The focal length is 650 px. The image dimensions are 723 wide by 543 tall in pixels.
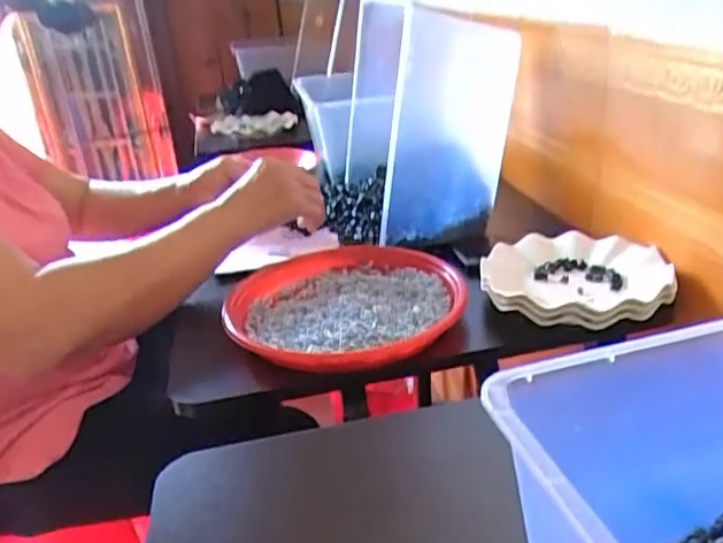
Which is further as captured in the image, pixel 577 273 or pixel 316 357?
pixel 577 273

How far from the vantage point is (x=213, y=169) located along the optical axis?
3.034ft

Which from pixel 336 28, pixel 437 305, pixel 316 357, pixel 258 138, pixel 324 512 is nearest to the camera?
pixel 324 512

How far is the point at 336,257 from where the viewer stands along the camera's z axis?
0.796 meters

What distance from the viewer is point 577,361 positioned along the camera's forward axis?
12.50 inches

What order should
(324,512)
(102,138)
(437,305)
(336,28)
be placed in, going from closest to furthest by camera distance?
(324,512) < (437,305) < (336,28) < (102,138)

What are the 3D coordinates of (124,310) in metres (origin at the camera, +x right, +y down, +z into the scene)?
(-0.249, 0.041, 0.708)

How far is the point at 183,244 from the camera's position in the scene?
0.682 metres

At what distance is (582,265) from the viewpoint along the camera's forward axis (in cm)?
70.4

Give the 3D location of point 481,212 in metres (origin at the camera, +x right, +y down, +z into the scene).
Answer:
(0.153, -0.076, 0.828)

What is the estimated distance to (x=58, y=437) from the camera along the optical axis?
800mm

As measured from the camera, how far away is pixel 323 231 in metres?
0.901

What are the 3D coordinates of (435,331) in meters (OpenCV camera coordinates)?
(0.067, 0.055, 0.593)

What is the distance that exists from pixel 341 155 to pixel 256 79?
72.6 cm

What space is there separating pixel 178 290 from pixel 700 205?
0.535m

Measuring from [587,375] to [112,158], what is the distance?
225.9 cm

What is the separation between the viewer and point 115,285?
0.691 meters

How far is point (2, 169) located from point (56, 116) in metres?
1.588

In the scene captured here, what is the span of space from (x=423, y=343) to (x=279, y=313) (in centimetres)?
16.9

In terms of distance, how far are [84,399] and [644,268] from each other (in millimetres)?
665

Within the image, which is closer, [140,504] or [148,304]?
[148,304]

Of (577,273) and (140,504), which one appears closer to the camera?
(577,273)

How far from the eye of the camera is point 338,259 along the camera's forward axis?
79.2 centimetres
